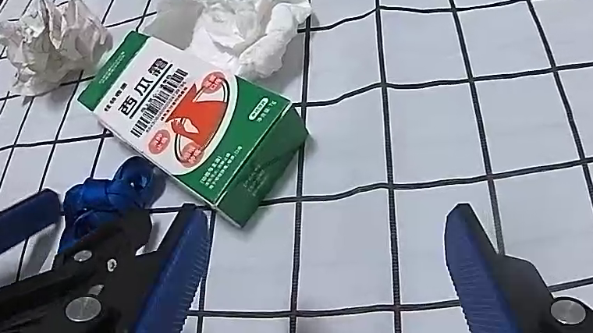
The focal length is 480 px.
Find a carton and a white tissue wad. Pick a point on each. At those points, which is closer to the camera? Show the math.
Carton: pixel (216, 131), depth ≈ 18.9 cm
White tissue wad: pixel (51, 43), depth ≈ 25.4 cm
Compare the depths: 18.9 < 25.4
Closer to the camera: carton
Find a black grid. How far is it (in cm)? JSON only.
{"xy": [567, 26], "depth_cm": 20.8}
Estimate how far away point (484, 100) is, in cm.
19.7
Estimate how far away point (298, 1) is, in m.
0.248
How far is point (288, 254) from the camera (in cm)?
17.9
